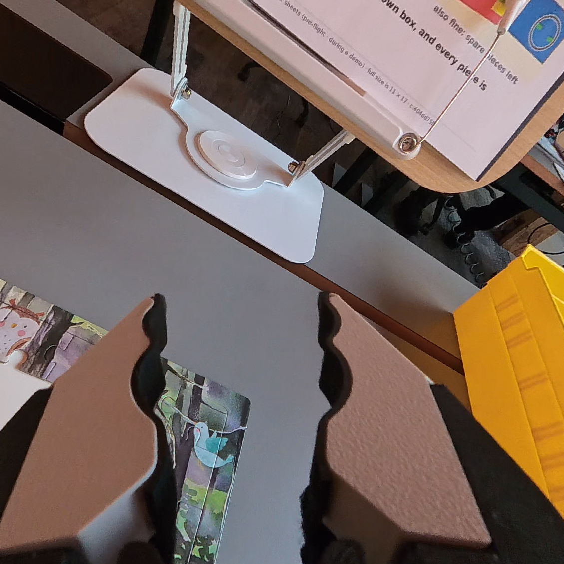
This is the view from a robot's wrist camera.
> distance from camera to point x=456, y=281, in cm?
roughly 54.3 centimetres
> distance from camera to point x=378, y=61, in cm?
roughly 26.5 centimetres
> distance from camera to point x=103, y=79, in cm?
roughly 38.2 centimetres
